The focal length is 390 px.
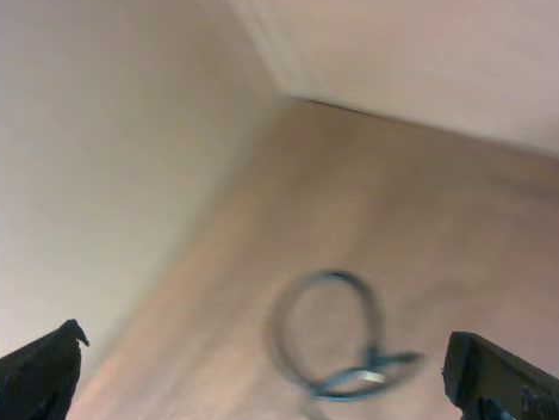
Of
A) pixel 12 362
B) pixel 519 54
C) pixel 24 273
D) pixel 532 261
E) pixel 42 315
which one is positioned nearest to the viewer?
pixel 12 362

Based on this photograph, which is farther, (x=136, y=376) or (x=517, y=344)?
(x=136, y=376)

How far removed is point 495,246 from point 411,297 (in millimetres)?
86

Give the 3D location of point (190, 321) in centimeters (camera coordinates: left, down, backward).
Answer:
(10.5, 13.0, -45.0)

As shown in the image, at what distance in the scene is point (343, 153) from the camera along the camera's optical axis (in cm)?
47.3

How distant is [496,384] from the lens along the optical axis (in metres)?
0.079

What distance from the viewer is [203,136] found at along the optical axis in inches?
18.88

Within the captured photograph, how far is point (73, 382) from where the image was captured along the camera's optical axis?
0.298 feet

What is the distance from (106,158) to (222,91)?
6.37 inches

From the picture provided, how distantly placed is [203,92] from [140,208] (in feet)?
0.513

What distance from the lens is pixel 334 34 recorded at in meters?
0.389

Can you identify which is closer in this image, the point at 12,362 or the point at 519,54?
the point at 12,362

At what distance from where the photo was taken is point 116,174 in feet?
1.367

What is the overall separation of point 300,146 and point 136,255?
25.1cm

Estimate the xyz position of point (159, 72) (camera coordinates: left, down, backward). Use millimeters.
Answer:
(129, -147, -408)

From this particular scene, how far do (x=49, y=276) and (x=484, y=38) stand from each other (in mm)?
461

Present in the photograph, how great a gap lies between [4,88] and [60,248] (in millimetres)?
167

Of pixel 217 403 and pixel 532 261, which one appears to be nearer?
pixel 532 261

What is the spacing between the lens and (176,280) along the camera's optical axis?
0.488 meters

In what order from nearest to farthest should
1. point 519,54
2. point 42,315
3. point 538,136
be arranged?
1. point 519,54
2. point 538,136
3. point 42,315

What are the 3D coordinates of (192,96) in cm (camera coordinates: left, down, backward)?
(10.2, -13.3, -44.7)

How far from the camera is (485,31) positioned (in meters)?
0.290

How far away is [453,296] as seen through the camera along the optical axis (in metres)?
0.345
